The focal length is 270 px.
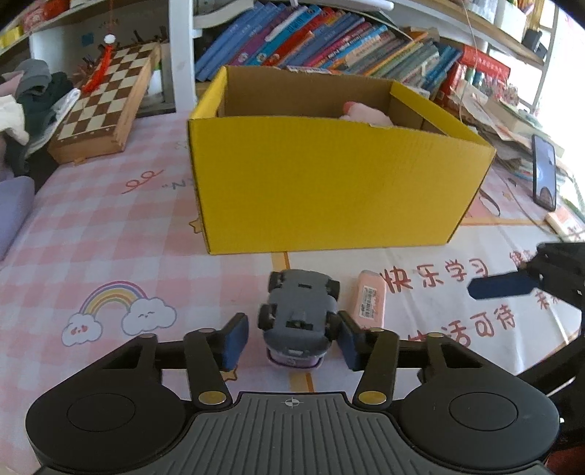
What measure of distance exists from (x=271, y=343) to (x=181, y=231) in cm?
15.2

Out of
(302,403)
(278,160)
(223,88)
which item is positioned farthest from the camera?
(223,88)

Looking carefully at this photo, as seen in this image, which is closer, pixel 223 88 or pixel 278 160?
pixel 278 160

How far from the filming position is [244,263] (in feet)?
0.70

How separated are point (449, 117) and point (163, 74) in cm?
52.8

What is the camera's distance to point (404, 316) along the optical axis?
0.625 ft

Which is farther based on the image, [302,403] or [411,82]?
[411,82]

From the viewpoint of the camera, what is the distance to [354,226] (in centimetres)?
21.0

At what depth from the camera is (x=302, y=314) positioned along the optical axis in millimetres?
129

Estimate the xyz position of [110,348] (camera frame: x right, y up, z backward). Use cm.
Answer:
(-12.7, -6.6, -15.1)

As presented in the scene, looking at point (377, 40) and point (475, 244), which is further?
point (377, 40)

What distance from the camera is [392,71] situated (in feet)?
1.61

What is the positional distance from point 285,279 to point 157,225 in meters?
0.15

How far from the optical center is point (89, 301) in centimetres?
17.1

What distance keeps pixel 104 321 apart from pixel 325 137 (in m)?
0.20

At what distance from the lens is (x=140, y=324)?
0.548 feet

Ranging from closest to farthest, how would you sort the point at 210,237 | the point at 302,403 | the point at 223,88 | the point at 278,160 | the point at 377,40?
the point at 302,403 < the point at 278,160 < the point at 210,237 < the point at 223,88 < the point at 377,40

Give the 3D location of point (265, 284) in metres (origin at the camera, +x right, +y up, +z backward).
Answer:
(-0.021, -0.023, -0.201)

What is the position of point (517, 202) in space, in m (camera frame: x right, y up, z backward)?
(0.377, 0.083, -0.341)

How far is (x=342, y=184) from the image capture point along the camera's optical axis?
0.18 metres

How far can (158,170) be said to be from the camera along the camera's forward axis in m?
0.30

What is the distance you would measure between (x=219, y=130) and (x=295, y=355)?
124 mm

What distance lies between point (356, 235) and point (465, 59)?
0.68 meters
